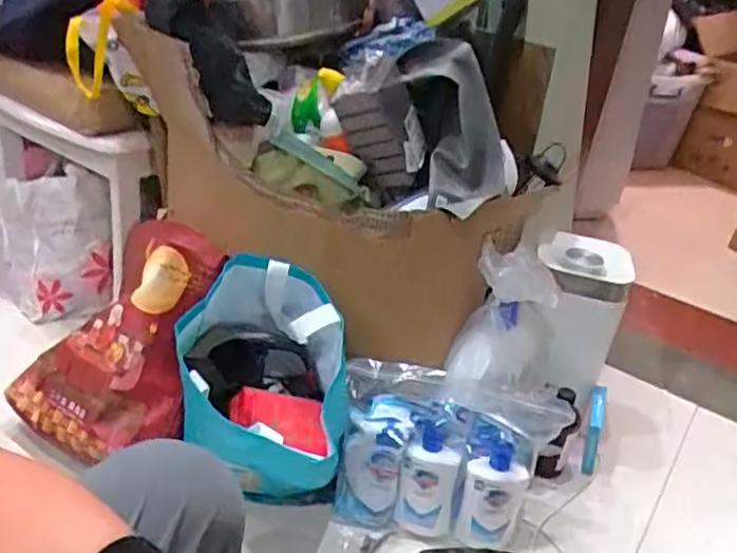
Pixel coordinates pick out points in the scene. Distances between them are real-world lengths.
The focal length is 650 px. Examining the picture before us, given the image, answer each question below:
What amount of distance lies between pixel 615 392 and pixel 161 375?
0.948 m

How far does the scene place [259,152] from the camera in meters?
1.001

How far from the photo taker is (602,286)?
1.147 meters

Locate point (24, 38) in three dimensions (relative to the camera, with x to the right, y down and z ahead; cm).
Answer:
(-69.3, -48.0, 131.4)

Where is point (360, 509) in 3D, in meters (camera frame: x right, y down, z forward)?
(-0.012, 0.367, 1.027)

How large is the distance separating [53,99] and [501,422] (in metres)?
1.040

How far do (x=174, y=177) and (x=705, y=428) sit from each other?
121.1cm

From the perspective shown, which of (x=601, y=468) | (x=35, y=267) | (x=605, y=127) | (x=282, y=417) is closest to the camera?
(x=282, y=417)

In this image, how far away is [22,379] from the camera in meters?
1.136

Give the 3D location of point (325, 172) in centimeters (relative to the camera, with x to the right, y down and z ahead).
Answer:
(-6.1, -14.8, 92.8)

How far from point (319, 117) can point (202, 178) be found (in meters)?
0.291

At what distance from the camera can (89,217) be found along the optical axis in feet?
4.517

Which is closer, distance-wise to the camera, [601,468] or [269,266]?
[269,266]

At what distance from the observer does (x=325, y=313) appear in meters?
0.915

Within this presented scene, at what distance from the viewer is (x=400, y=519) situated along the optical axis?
1013mm

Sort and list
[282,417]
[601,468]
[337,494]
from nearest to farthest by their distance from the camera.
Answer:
[282,417], [337,494], [601,468]

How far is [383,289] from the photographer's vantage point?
1002mm

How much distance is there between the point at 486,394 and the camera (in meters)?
0.976

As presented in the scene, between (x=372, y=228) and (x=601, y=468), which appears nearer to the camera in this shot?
(x=372, y=228)

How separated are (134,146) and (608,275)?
0.943m

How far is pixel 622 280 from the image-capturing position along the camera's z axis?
1.131m

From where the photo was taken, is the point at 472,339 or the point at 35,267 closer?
the point at 472,339

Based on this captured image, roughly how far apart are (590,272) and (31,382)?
1.000 meters
